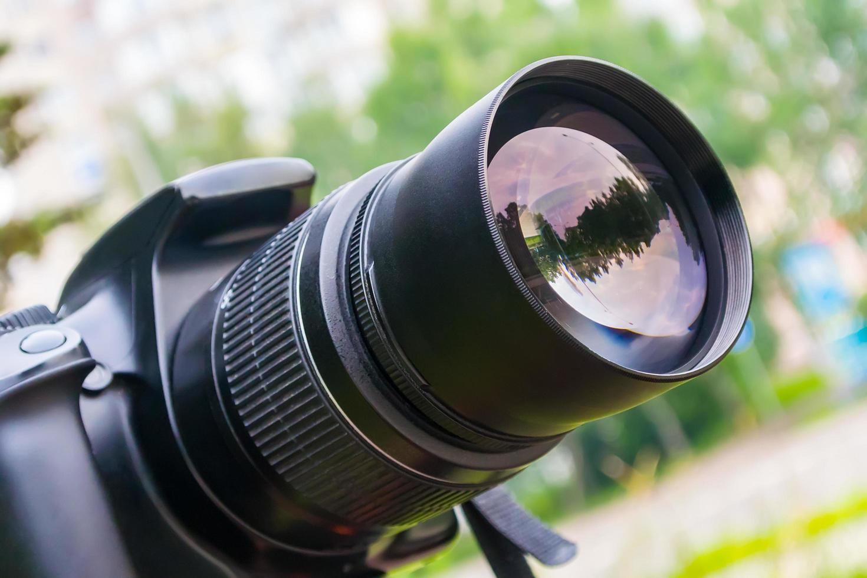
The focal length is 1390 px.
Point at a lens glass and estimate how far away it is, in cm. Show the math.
Location: (603, 235)
Opposite edges: (535, 125), (678, 362)
Span in pixels = √((678 - 535)² + (362 - 125)²) = 277 px
Real span ≈ 5.6 cm
Depth = focal length × real span / span in pixels = 1390 × 5.6 / 277 = 28.1 cm
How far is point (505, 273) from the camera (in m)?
0.249
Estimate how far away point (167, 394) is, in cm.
30.8
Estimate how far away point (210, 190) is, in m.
0.322
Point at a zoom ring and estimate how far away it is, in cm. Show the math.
Location: (304, 406)
Opposite edges: (232, 281), (383, 525)
Span in pixels = √((383 - 232)² + (525 - 281)²) = 287 px
Real span ≈ 6.2 cm
Depth = focal length × real span / span in pixels = 1390 × 6.2 / 287 = 30.0 cm
